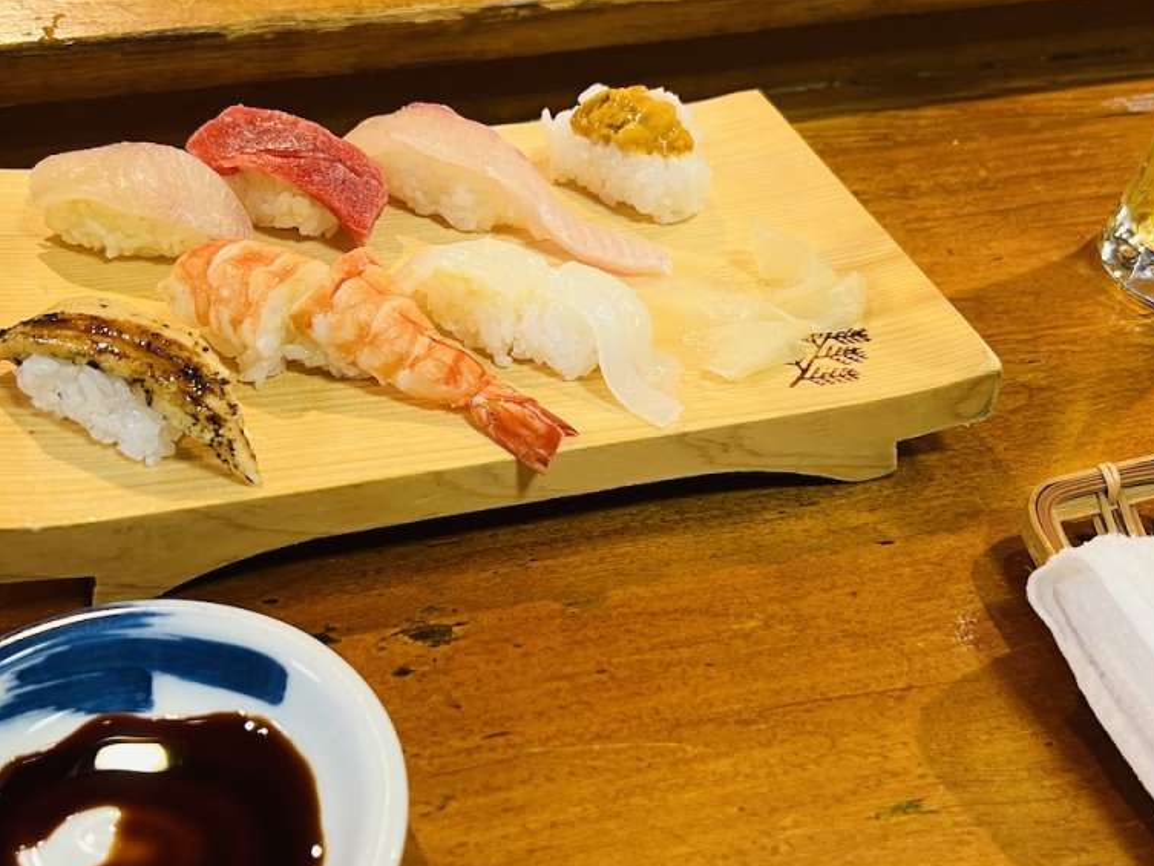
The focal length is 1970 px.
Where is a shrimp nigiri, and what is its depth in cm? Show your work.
Pixel: (350, 334)
Edge pixels: (181, 261), (575, 434)
Size in pixels = sqrt((575 - 181)^2 + (434 - 261)^2) = 430 px
Real size ≈ 10.1 cm
Depth = focal length * real size / size in pixels = 1970 * 10.1 / 430 = 46.3 cm
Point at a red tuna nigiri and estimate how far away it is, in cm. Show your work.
Pixel: (293, 172)
Edge pixels: (199, 127), (379, 213)
Size in pixels = sqrt((379 - 199)^2 + (213 - 127)^2) = 199 px
Real size ≈ 5.2 cm
Depth = focal length * real size / size in pixels = 1970 * 5.2 / 199 = 51.5 cm
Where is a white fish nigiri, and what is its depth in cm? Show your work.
Pixel: (488, 187)
Edge pixels: (359, 124), (664, 272)
Size in pixels = sqrt((664 - 359)^2 + (272 - 124)^2) = 339 px
Real size ≈ 9.0 cm
Depth = focal length * real size / size in pixels = 1970 * 9.0 / 339 = 52.3 cm
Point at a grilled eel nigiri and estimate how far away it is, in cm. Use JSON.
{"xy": [127, 379], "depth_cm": 43.2}
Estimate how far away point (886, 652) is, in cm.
43.7
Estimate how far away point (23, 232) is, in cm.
51.4
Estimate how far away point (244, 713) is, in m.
0.386
